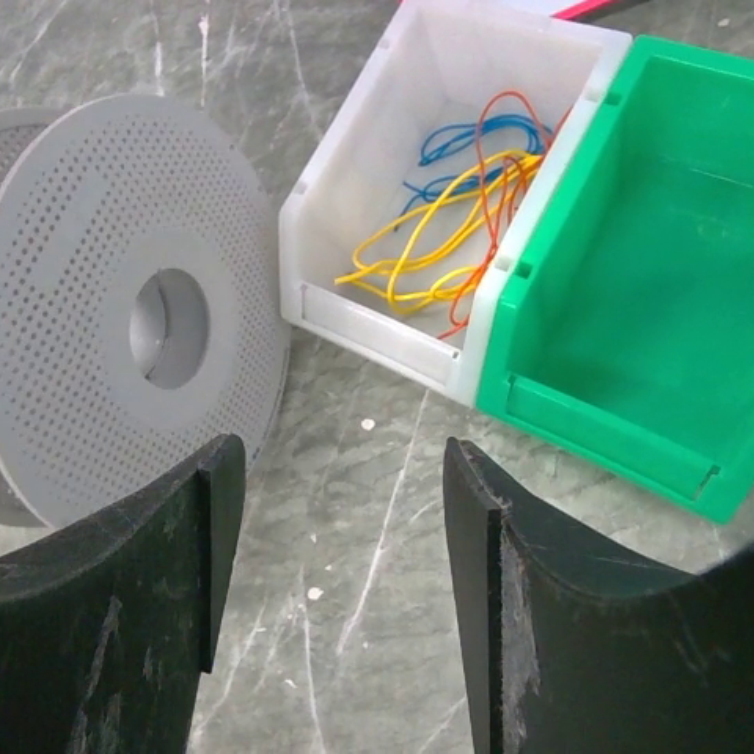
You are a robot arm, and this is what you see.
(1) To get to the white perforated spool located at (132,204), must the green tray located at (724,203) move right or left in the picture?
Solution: Left.
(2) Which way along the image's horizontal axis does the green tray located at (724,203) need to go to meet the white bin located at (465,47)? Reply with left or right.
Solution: Left.
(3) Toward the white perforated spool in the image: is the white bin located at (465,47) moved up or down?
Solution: Down.
